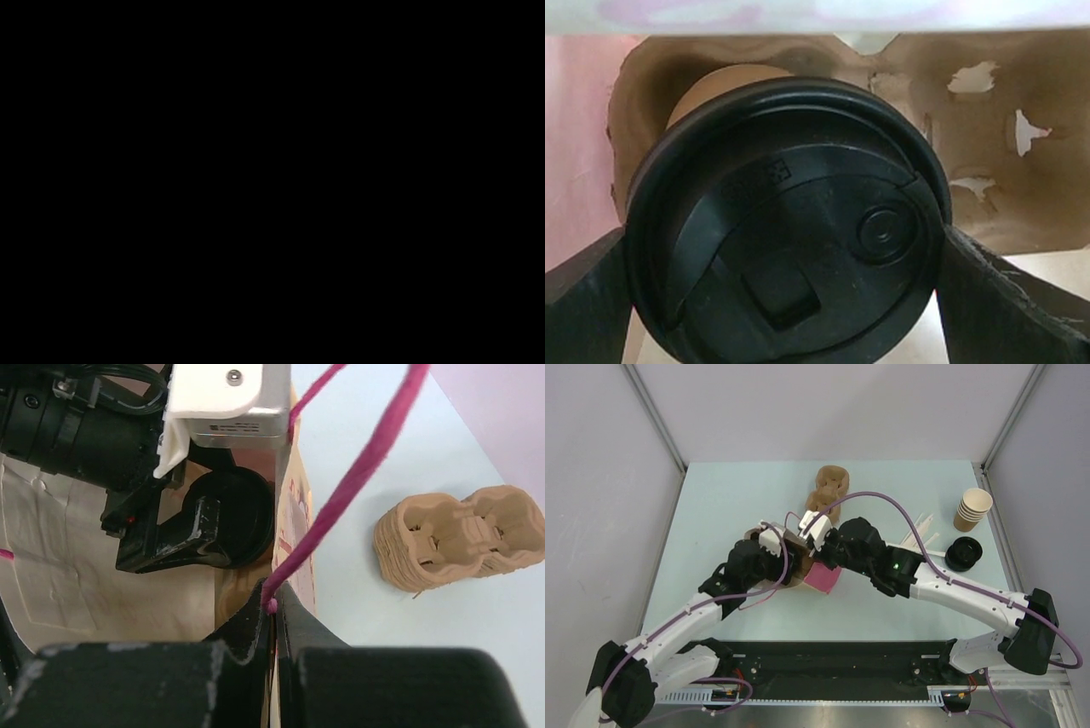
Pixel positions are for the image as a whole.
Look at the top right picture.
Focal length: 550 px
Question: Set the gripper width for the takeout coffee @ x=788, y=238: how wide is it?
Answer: 8.3 centimeters

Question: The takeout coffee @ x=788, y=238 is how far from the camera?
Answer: 13.3 centimeters

